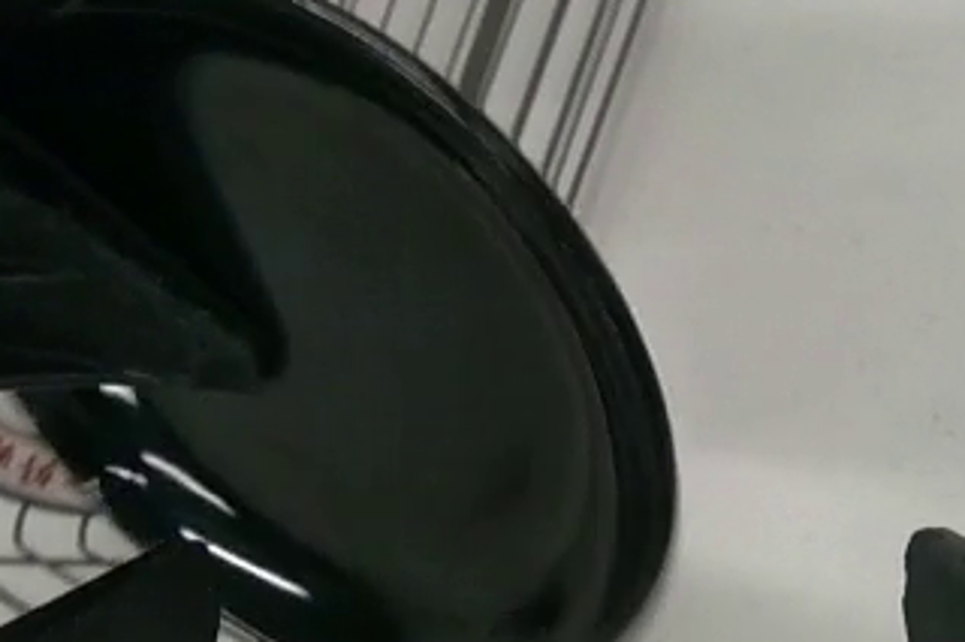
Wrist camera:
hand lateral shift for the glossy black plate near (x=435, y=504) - Left by 0.026 m.
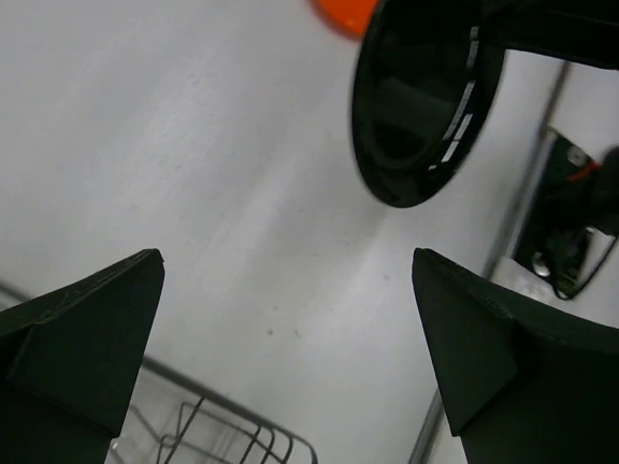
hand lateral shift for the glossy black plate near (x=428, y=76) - Right by 0.083 m.
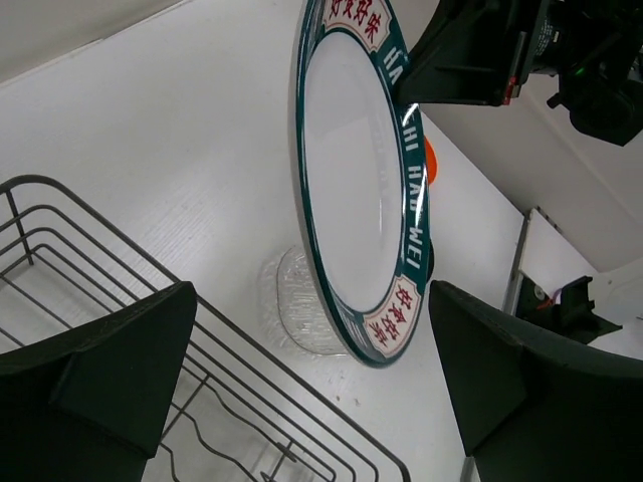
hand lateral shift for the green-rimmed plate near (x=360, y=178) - Right by 0.028 m.
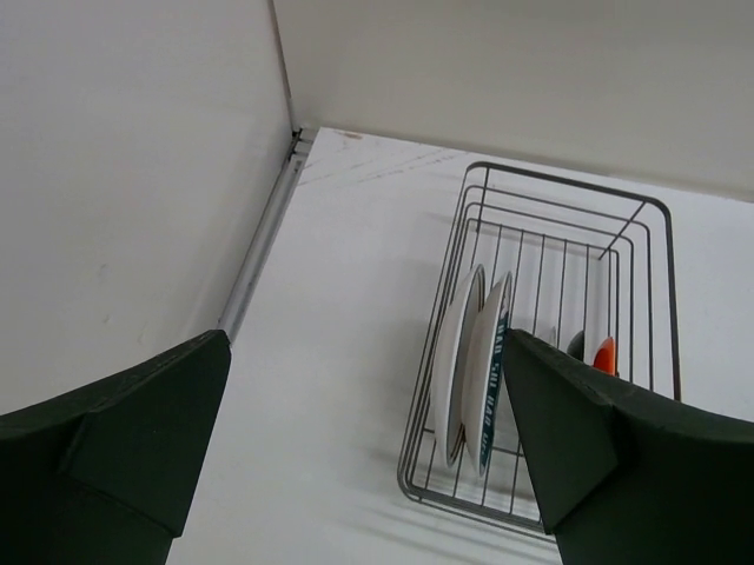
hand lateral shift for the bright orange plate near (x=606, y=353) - Right by 0.227 m.
